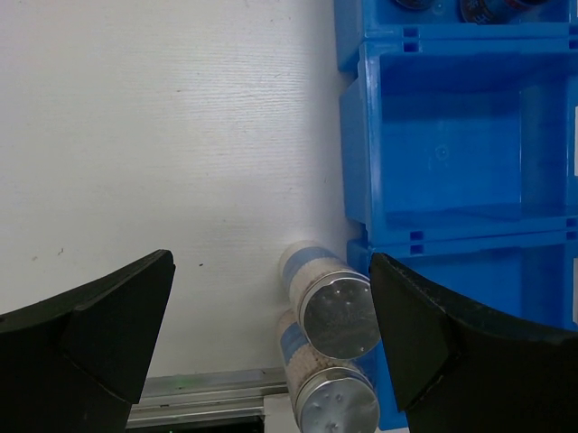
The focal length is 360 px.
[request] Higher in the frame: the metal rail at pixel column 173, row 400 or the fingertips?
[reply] In the frame, the fingertips appear higher than the metal rail at pixel column 173, row 400.
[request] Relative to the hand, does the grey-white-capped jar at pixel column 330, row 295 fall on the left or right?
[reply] I'm going with right.
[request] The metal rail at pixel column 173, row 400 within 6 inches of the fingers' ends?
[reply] No.
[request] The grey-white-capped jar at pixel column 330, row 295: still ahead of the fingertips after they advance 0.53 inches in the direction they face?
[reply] Yes.
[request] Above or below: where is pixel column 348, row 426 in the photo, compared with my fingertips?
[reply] Pixel column 348, row 426 appears below the fingertips in the photo.
